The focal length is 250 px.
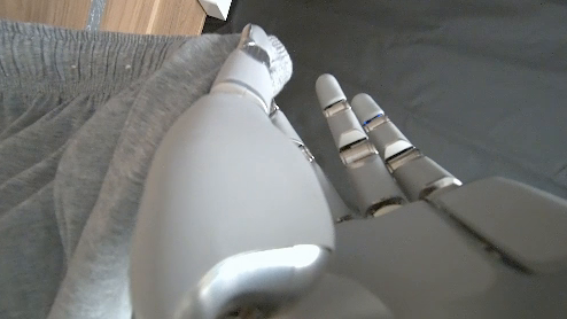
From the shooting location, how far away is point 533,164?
0.487 meters

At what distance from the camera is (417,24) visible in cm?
48.6

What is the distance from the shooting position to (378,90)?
0.497m

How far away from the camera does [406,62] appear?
0.491 m

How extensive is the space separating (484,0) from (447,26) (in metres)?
0.070

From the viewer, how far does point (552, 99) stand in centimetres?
48.0

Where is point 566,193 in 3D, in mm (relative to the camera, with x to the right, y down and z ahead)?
(499, 56, 487)

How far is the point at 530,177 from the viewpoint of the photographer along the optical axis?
0.489m

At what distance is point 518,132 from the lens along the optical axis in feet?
1.594

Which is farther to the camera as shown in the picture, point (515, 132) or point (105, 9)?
point (515, 132)

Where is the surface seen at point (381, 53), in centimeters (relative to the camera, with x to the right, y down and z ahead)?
(18.2, -18.3, 49.3)

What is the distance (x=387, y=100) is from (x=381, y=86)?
1.03 inches

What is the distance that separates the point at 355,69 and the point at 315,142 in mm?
148

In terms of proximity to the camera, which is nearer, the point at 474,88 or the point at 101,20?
the point at 101,20

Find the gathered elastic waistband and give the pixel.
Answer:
(48, 46)

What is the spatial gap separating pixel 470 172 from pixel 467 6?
0.898 ft

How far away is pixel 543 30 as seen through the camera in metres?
0.473
